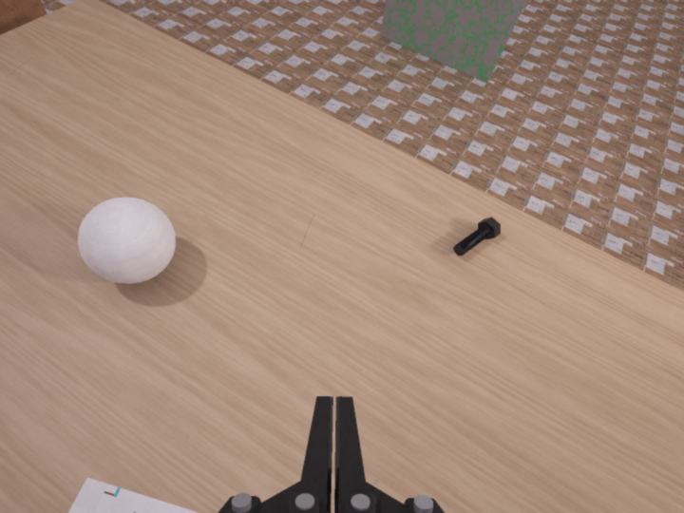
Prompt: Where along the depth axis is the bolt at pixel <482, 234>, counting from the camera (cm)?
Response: 38.0 cm

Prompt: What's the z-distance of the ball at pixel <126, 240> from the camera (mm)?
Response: 281 mm

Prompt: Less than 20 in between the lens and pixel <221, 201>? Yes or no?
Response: Yes

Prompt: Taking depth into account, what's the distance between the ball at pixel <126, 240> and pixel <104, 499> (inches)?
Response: 6.5 in

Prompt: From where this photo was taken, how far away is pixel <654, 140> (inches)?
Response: 79.8 in

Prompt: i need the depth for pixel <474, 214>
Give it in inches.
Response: 16.2 in

